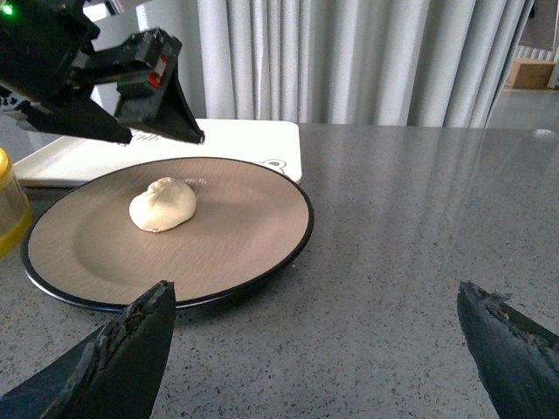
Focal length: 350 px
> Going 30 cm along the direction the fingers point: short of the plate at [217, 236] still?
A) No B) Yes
A
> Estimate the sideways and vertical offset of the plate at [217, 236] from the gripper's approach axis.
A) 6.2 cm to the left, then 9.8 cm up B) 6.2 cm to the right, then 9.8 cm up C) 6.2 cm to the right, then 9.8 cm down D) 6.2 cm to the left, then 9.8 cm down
D
